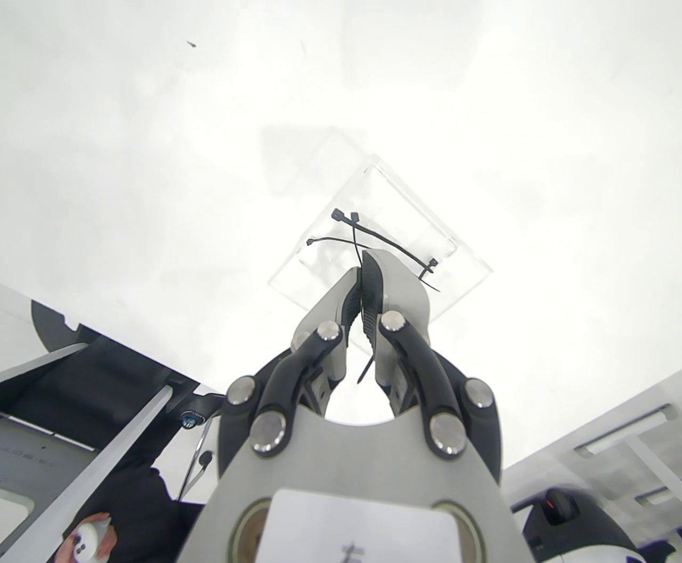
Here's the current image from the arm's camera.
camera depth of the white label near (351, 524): 4.3 cm
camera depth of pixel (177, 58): 13.2 cm
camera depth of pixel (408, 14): 12.3 cm
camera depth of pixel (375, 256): 11.7 cm
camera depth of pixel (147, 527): 57.7 cm
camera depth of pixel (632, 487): 146.1 cm
